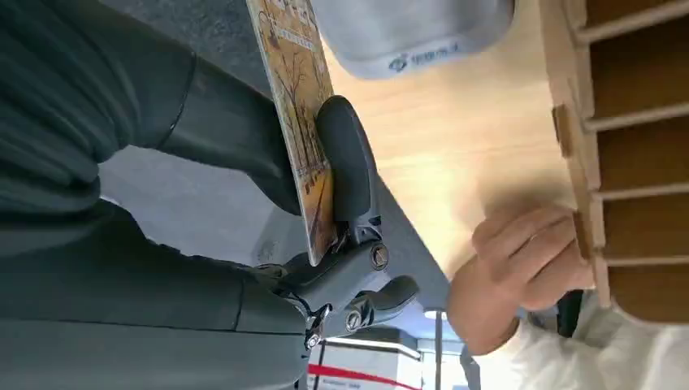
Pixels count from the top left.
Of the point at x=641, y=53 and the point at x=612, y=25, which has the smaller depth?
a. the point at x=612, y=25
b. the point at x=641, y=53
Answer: a. the point at x=612, y=25
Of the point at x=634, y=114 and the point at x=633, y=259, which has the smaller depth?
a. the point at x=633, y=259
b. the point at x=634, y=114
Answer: b. the point at x=634, y=114
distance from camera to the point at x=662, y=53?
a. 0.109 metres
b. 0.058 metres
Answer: a. 0.109 metres
